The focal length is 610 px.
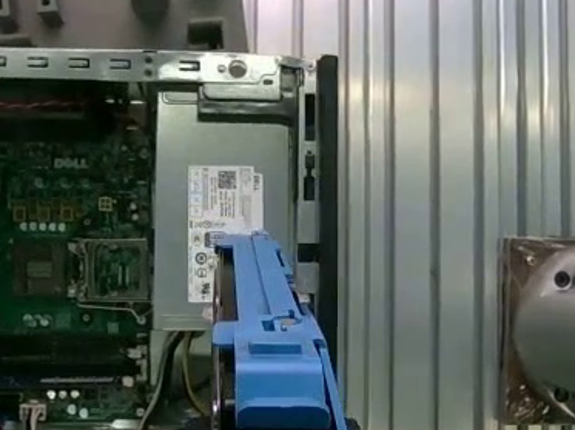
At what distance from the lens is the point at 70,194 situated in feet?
1.526

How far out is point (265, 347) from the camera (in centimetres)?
12.4

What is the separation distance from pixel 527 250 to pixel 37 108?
41.6cm

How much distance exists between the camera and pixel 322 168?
345 mm

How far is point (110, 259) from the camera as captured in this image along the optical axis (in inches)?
18.46

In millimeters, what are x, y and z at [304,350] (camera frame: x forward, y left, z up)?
(125, -3, -28)

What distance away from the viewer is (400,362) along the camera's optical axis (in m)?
0.532

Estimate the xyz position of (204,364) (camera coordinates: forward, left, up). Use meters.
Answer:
(0.488, 0.067, -0.120)

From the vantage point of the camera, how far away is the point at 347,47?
1.740 ft

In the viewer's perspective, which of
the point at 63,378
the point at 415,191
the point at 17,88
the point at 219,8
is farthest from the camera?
the point at 415,191

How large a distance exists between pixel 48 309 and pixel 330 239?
9.68 inches

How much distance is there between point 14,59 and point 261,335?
10.03 inches

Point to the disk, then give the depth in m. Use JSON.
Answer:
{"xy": [270, 358], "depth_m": 0.121}

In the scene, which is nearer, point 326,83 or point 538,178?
point 326,83

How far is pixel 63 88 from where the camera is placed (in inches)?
13.01

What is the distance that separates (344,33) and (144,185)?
0.709 ft

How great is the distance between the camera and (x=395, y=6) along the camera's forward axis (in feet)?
1.769

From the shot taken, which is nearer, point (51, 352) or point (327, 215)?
point (327, 215)
